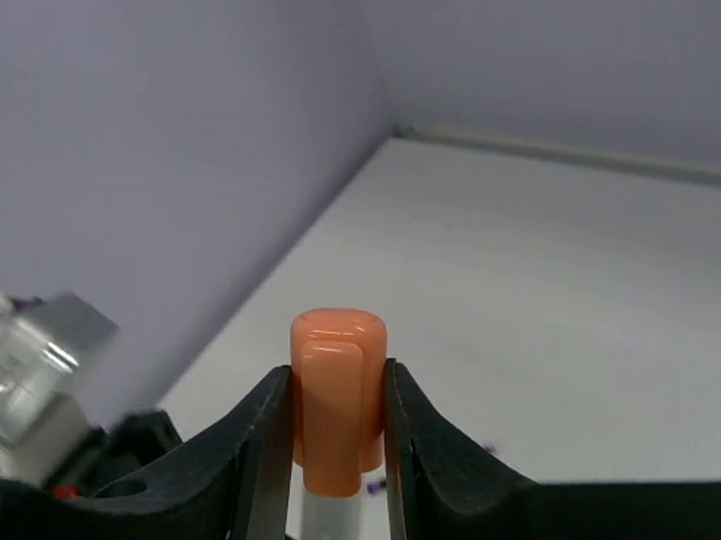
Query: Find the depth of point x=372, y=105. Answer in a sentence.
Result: Point x=372, y=105 sits about 83.9cm away.
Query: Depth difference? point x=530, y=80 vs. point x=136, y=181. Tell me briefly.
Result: Around 9.5cm, I think.
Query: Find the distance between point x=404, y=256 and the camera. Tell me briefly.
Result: 67.0cm, roughly.
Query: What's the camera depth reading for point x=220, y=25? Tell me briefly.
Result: Close to 62.5cm.
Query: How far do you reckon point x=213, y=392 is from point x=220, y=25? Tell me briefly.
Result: Roughly 39.4cm in a straight line.
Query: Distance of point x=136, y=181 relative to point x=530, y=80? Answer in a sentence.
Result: It's about 45.8cm.
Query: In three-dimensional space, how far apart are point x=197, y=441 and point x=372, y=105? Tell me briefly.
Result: Looks like 79.1cm.
